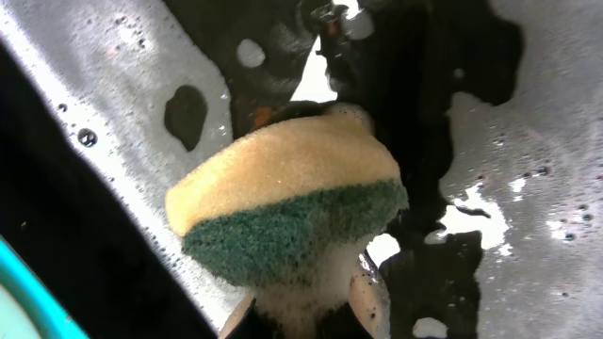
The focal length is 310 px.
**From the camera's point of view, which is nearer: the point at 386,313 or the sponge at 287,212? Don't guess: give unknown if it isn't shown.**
the sponge at 287,212

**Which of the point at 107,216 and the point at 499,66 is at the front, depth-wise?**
the point at 499,66

